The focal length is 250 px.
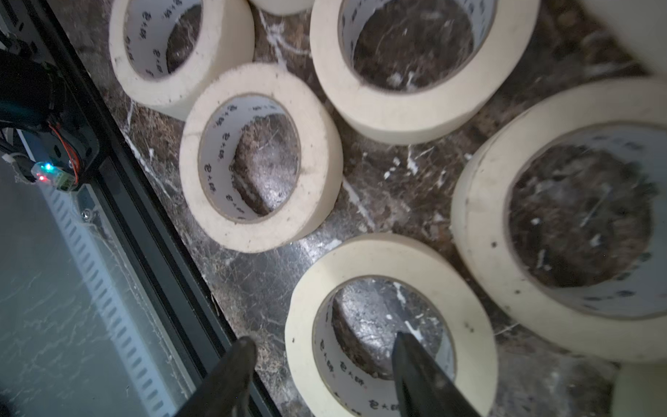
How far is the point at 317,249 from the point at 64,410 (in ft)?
1.179

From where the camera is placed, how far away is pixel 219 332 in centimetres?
21.2

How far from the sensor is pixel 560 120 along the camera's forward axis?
0.114 m

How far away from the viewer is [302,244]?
190mm

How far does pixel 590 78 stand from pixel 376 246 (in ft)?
0.483

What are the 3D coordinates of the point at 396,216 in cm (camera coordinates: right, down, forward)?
(4.3, 0.5, 17.1)

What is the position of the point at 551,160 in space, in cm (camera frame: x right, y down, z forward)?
(12.6, -2.6, 14.6)

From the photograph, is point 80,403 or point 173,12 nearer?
point 173,12

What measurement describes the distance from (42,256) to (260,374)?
29.9cm

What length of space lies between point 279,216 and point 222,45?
119 mm

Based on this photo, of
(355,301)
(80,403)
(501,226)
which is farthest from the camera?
(80,403)

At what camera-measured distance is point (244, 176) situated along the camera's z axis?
20.3cm

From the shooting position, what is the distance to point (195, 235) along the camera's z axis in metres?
0.220

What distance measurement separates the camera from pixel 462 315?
0.128 meters

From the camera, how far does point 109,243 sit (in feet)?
0.800

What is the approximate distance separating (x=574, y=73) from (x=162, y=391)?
38.9 centimetres

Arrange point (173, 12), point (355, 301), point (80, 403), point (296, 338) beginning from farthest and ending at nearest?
point (80, 403), point (173, 12), point (355, 301), point (296, 338)

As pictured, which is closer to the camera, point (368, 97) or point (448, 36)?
point (368, 97)

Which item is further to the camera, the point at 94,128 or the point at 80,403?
the point at 80,403

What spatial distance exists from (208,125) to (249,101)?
0.108 feet

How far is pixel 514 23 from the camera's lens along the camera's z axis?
11.8cm

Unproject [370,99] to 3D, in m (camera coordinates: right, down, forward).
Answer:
(0.020, -0.057, 0.137)

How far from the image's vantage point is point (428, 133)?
0.140 m
